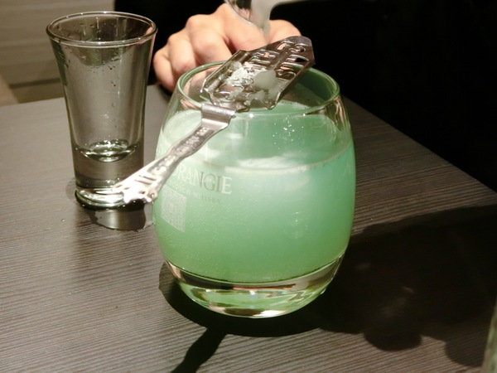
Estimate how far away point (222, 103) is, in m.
0.33
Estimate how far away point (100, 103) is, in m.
0.42
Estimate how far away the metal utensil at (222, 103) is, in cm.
33.3
